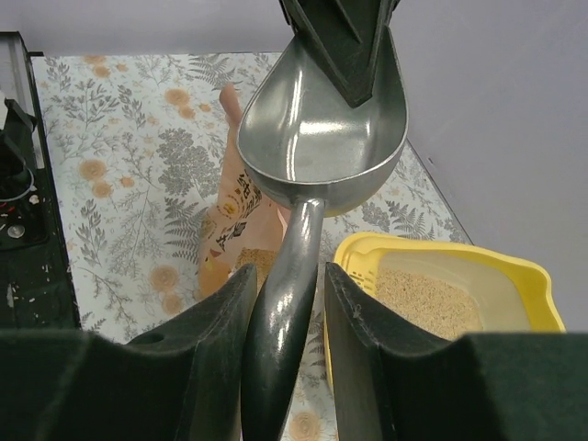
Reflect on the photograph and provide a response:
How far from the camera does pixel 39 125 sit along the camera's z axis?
58.0cm

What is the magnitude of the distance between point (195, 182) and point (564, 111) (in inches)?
24.39

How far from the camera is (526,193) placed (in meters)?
0.659

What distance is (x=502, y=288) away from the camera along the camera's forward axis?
0.626m

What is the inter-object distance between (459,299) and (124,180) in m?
0.624

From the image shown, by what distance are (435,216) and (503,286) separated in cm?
19.4

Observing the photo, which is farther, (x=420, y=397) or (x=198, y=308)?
(x=198, y=308)

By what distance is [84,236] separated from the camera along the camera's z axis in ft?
1.708

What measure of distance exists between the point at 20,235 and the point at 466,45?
0.824 m

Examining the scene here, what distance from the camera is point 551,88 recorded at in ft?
1.925

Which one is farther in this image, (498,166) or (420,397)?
(498,166)

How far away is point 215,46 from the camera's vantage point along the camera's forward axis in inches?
31.87

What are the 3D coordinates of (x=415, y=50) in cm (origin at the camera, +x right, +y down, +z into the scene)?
(27.0, -38.6, 79.6)

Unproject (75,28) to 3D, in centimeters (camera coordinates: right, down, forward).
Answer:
(-41.3, -37.0, 67.4)

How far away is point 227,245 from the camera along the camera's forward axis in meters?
0.380

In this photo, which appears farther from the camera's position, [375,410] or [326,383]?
[326,383]

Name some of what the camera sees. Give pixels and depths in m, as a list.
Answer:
- crinkled bag [234,207]: 0.472 m

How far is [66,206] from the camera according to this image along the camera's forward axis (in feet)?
1.750
